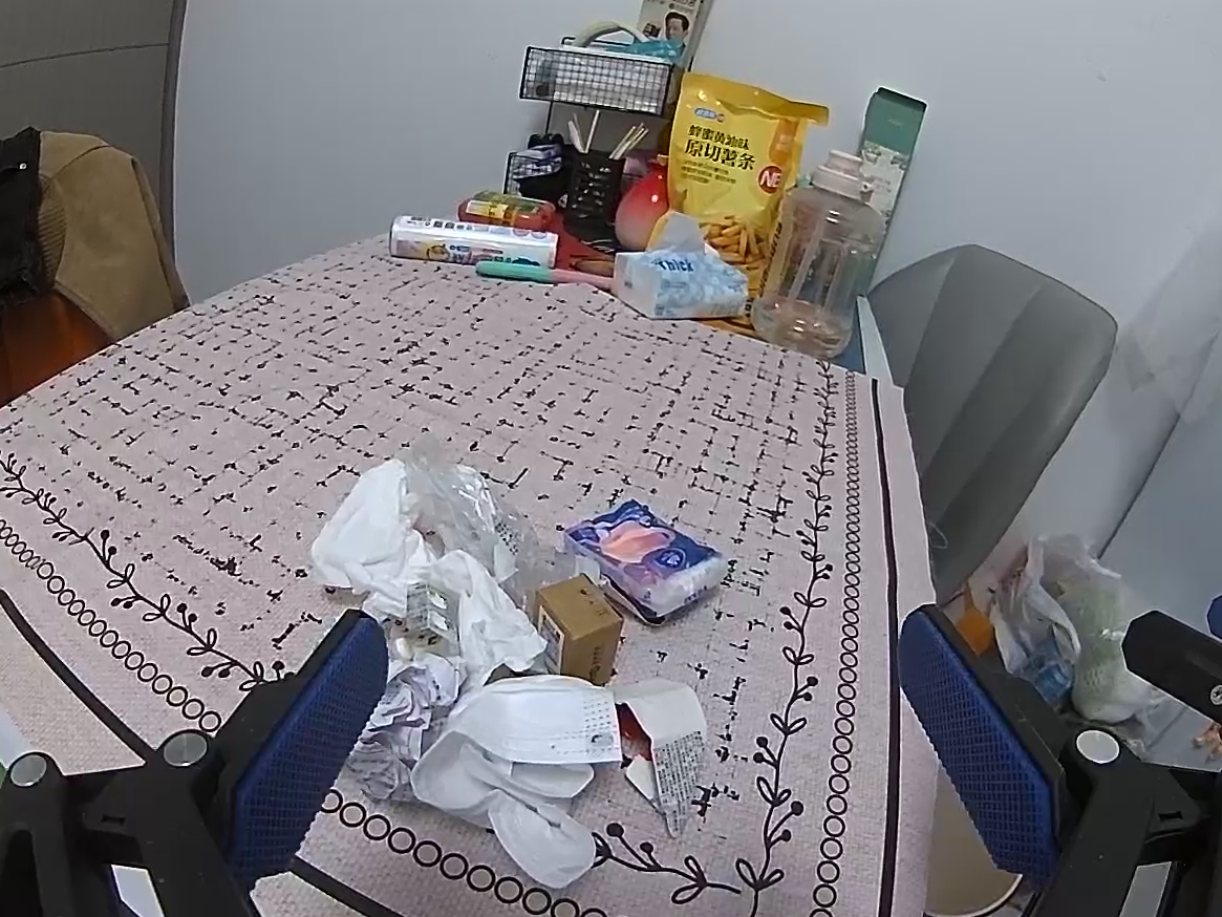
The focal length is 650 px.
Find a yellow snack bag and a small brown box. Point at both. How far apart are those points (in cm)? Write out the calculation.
Yellow snack bag: at (735, 143), depth: about 80.1 cm
Small brown box: at (578, 625), depth: about 25.5 cm
Difference across the image: about 49.5 cm
Depth difference = 80.1 - 25.5 = 54.6 cm
Total distance = sqrt(difference across the image^2 + depth difference^2) = sqrt(49.5^2 + 54.6^2) = 73.7 cm
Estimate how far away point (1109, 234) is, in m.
0.910
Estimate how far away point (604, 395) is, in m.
0.529
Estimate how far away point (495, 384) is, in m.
0.507
